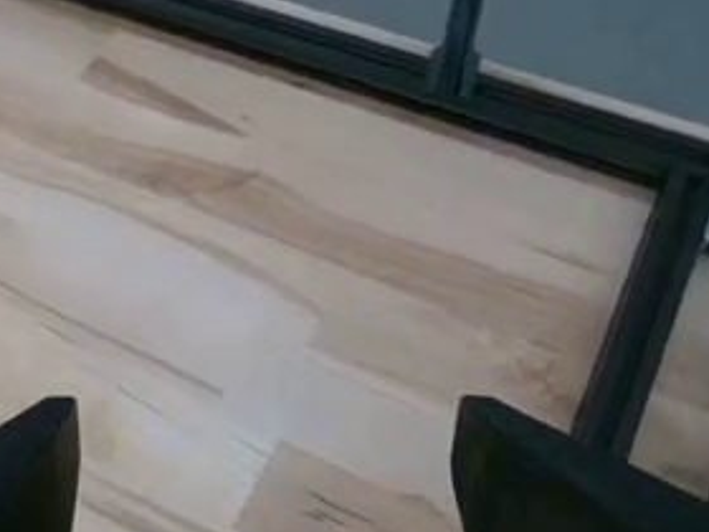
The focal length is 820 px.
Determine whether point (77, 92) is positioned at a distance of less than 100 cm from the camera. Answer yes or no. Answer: Yes
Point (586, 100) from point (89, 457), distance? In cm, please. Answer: Roughly 29.2 cm
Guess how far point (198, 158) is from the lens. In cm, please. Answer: Roughly 42.1 cm
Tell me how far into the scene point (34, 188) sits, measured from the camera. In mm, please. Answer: Roughly 410 mm
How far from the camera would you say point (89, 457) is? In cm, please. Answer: Roughly 34.6 cm
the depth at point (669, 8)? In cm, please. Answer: Roughly 159.7 cm
